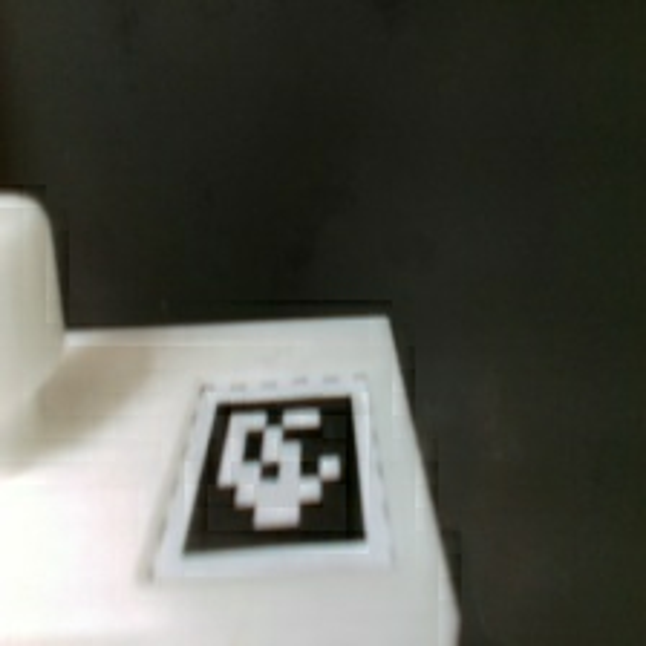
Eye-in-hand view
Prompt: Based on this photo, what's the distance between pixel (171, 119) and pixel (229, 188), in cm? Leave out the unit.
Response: 1.8

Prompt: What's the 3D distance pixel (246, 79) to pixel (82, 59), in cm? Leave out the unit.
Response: 4.1

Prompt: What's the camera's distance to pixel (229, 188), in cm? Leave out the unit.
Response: 12.4

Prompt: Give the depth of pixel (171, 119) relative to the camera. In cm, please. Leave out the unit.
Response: 12.0

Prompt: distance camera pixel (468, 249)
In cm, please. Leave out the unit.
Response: 13.0

